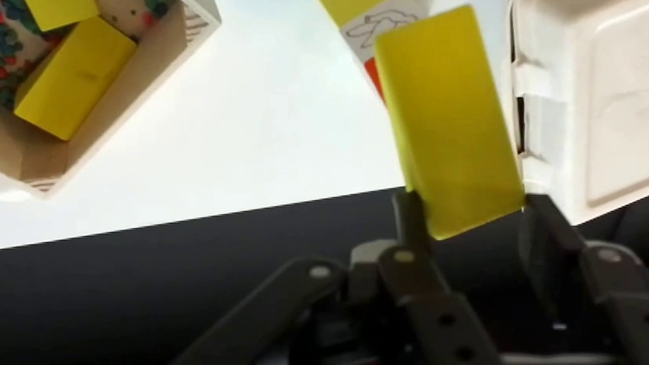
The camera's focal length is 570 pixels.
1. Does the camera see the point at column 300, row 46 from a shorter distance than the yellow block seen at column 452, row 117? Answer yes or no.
no
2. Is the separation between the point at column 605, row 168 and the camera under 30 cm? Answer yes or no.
no
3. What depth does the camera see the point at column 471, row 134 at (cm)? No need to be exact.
16 cm
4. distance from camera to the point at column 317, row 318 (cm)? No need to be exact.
11 cm
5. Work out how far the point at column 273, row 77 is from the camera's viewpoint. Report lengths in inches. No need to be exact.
15 in
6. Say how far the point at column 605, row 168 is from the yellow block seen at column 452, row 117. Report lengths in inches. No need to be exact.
12 in
